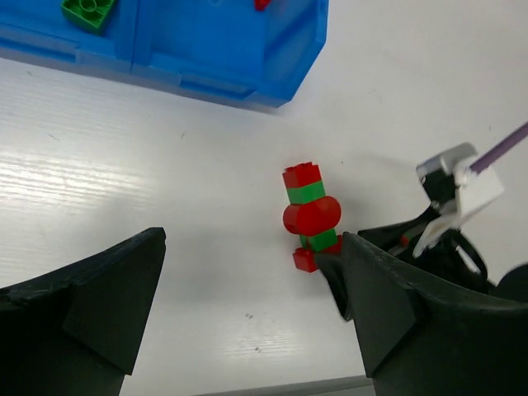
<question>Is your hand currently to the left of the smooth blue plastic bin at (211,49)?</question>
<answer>nope</answer>
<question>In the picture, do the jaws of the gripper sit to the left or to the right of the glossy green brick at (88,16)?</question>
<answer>right</answer>
